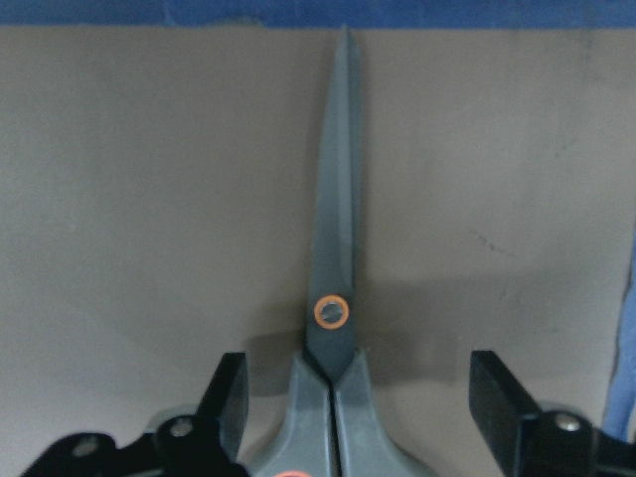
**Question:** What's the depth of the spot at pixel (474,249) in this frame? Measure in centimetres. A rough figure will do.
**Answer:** 15 cm

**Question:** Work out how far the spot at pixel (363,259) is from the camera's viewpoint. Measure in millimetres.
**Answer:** 151 mm

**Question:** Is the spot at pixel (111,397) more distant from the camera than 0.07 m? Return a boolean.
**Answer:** true

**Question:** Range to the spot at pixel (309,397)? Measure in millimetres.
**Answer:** 150 mm

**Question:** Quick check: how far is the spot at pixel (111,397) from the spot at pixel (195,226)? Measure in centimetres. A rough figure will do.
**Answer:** 7 cm

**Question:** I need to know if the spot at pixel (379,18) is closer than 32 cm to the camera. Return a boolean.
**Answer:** true

